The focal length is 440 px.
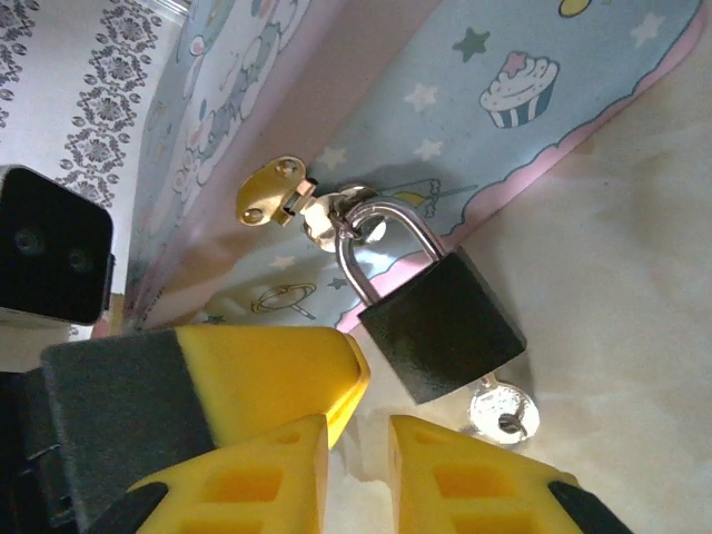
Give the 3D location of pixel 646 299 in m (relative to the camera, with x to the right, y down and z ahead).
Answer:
(0.062, 0.006, 0.092)

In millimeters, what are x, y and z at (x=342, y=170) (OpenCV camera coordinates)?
(-3, -23, 102)

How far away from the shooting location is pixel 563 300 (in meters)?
0.11

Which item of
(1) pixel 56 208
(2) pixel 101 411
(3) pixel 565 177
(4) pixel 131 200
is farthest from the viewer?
(4) pixel 131 200

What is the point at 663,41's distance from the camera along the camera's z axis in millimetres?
94

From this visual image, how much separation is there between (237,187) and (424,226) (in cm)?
4.4

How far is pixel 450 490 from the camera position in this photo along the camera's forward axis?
7.2cm

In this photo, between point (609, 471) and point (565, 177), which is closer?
point (609, 471)

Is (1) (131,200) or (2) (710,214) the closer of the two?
(2) (710,214)

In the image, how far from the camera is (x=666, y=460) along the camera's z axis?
8.4 centimetres

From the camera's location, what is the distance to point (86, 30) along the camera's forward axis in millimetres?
576

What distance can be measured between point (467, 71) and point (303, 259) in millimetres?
65

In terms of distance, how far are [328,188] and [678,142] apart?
0.08 metres

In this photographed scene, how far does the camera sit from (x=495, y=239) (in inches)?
4.99

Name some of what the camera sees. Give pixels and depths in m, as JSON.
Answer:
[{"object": "silvery key", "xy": [503, 414], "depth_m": 0.112}, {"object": "small dark padlock", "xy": [443, 334], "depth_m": 0.098}]

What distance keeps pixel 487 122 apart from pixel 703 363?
0.216 feet

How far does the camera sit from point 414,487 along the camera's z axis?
6.3 centimetres

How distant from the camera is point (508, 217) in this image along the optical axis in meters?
0.12
